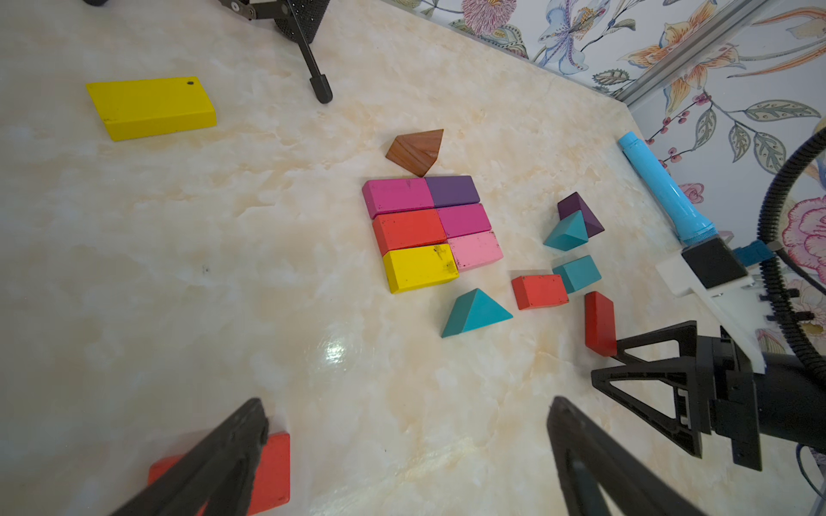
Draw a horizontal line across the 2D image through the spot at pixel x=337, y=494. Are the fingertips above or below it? above
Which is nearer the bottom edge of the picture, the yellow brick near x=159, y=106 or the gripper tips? the gripper tips
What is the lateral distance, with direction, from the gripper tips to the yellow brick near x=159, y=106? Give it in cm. 16.3 cm to the left
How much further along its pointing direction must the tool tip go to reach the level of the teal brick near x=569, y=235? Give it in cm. 23.3 cm
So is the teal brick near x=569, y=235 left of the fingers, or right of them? right
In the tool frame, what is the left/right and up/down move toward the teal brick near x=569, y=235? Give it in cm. 17.8 cm to the right, 4.3 cm down
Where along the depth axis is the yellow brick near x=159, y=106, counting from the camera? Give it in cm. 18.9 cm
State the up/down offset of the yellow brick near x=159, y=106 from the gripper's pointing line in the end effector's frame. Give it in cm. 8.2 cm up
